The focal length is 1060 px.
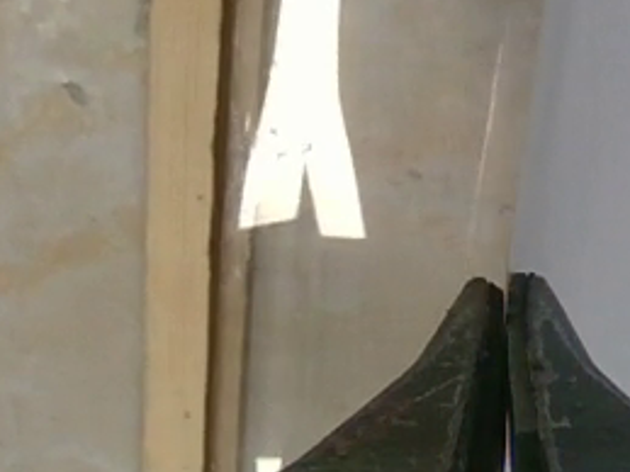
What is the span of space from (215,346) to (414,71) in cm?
8.5

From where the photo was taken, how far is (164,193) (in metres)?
0.252

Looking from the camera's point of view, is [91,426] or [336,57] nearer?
[336,57]

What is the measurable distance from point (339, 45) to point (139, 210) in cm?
6.5

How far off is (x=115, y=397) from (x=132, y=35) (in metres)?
0.099

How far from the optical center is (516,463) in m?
0.088

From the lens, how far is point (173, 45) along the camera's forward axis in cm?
22.8

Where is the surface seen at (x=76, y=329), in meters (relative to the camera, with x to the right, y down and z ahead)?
(-0.057, 0.022, 0.281)

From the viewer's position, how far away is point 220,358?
26.8 cm

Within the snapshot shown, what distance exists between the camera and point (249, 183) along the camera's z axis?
25.0 cm

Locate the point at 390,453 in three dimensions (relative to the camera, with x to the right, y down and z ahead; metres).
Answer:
(0.006, 0.017, 0.087)

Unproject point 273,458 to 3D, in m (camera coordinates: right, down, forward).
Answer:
(-0.009, 0.057, 0.288)

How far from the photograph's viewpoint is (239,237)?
0.256 m

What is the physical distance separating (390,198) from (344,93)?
0.027 m

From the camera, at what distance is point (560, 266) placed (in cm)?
24.4

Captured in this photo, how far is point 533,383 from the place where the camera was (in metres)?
0.100

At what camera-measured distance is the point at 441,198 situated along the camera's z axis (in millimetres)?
241
